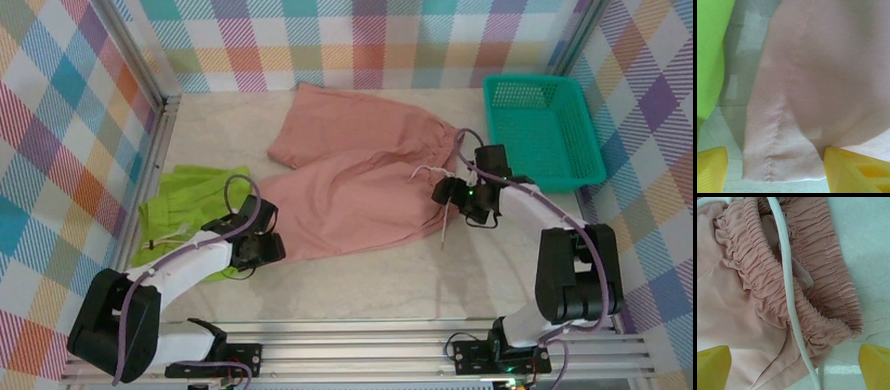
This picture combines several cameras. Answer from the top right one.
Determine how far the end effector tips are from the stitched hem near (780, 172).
2.5 centimetres.
